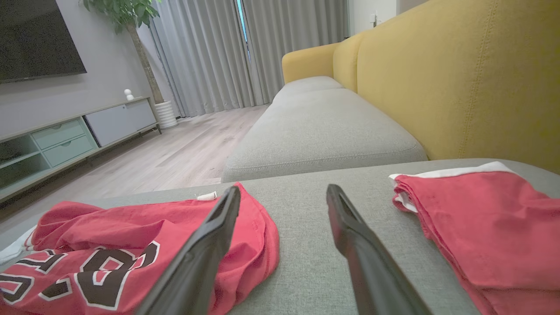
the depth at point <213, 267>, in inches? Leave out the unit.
3
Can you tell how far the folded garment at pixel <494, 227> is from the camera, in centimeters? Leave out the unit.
18
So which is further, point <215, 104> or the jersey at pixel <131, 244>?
point <215, 104>
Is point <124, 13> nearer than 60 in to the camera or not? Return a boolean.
false
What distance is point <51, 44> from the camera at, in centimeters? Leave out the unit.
184
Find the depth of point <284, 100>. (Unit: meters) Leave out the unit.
1.25
